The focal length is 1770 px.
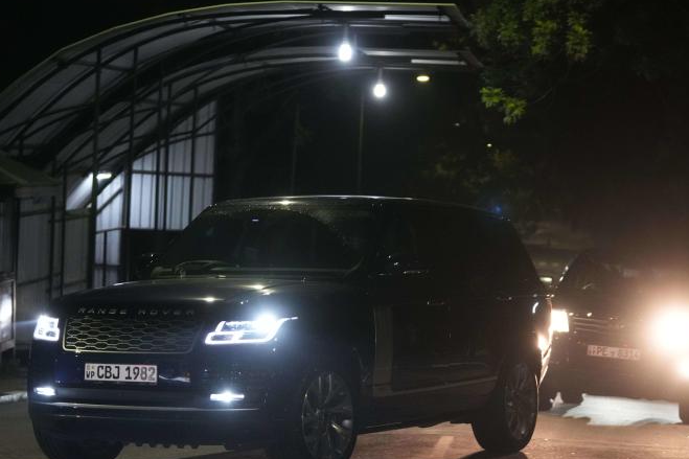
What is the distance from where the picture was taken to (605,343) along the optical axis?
17212 millimetres

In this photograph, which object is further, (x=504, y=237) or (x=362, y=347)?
(x=504, y=237)

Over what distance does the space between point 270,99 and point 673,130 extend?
8793 millimetres

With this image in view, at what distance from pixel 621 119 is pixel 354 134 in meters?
12.2

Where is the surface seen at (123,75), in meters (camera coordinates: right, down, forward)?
(-3.62, -2.52, 29.14)

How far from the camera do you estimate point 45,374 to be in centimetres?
1110

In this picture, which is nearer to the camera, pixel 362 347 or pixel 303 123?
pixel 362 347

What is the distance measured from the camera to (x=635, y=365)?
17068 millimetres

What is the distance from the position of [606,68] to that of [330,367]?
70.6ft

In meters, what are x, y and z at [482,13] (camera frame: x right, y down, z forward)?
(2.02, -3.16, 25.97)

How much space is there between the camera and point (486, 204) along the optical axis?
7189cm

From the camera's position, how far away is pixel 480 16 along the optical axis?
85.1ft

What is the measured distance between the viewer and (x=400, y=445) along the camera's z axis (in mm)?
13452

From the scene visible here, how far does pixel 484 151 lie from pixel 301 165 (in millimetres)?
15874

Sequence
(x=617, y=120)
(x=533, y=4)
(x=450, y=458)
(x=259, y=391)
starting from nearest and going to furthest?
(x=259, y=391)
(x=450, y=458)
(x=533, y=4)
(x=617, y=120)

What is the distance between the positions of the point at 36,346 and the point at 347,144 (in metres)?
37.0

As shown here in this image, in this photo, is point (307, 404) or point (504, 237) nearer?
point (307, 404)

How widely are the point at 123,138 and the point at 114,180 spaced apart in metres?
2.99

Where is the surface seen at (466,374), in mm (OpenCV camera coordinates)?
(875, 1039, 12656)

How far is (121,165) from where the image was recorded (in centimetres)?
3226

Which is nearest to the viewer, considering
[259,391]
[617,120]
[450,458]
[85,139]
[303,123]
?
[259,391]

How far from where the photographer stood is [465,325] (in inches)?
500

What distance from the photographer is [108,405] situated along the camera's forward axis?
35.3 ft
